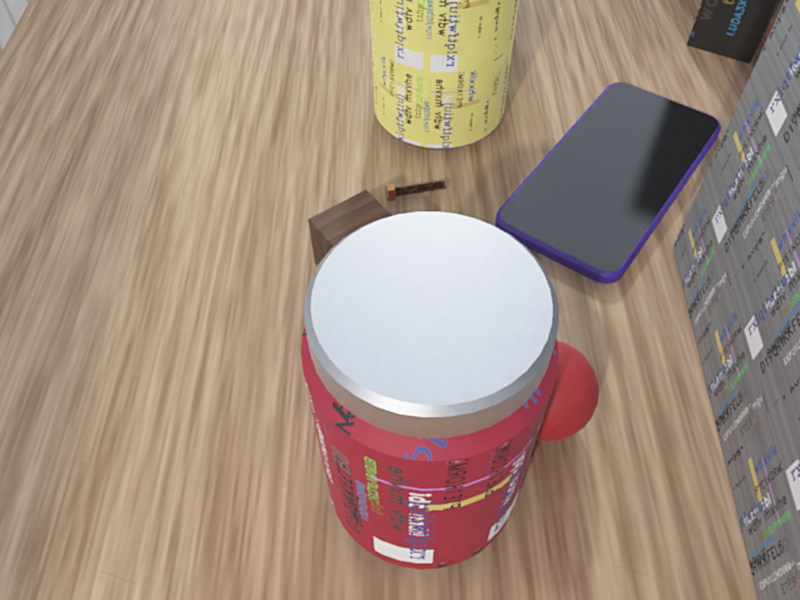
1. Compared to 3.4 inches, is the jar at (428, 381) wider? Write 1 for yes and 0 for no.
0
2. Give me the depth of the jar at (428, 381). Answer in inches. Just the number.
6.7
